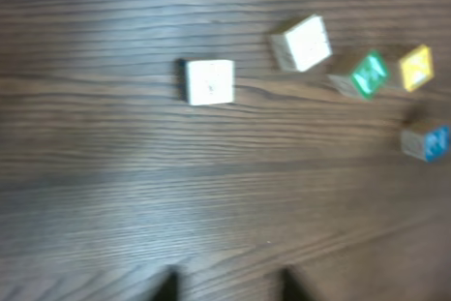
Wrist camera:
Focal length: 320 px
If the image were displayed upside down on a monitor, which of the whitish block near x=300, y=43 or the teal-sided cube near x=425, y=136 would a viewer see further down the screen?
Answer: the whitish block
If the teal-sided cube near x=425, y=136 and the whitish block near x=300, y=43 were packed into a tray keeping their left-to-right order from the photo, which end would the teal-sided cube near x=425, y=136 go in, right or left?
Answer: right
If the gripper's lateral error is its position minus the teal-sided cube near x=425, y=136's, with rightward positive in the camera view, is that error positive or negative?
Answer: negative
